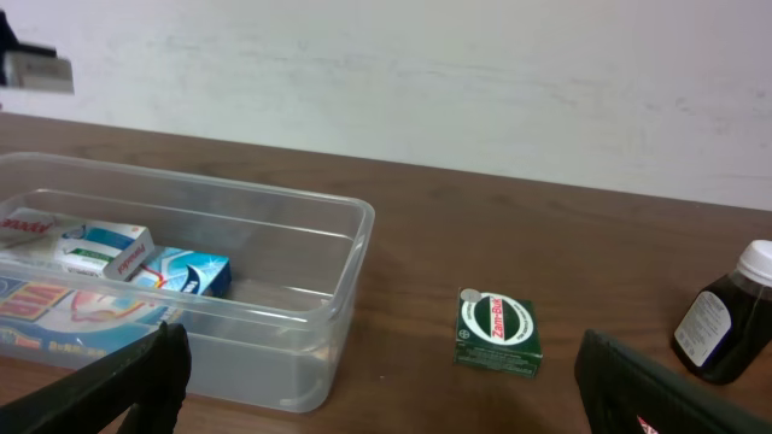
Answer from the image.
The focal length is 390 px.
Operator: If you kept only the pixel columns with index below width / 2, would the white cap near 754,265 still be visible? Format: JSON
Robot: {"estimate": "no"}
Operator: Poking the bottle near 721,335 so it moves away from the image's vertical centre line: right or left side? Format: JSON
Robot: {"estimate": "left"}
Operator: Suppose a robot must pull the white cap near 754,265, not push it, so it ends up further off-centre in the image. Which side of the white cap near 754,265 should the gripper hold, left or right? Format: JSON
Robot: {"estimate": "right"}
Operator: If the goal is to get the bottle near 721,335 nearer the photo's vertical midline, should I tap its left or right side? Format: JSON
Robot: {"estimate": "right"}
